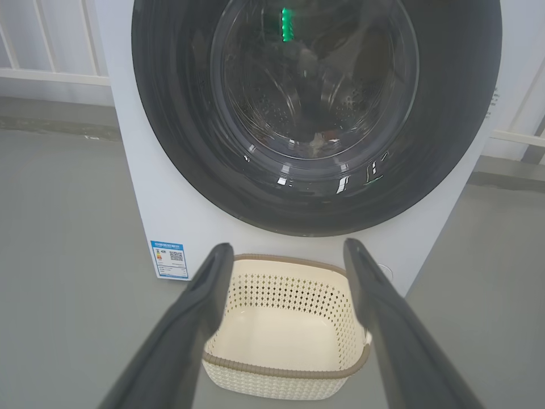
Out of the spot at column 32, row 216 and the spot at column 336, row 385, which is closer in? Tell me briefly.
The spot at column 336, row 385 is nearer.
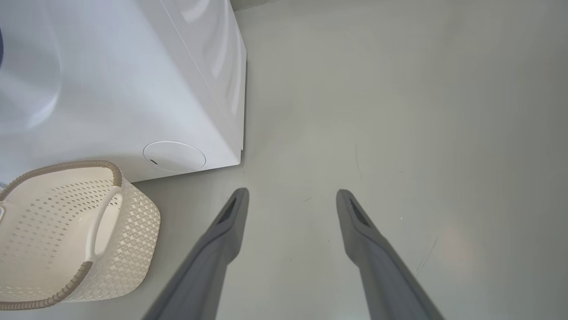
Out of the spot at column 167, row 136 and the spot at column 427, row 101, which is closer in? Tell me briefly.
The spot at column 167, row 136 is nearer.
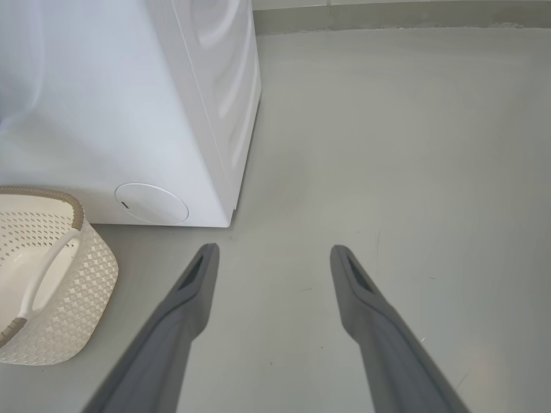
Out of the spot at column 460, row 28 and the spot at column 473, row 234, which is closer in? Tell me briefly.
The spot at column 473, row 234 is nearer.
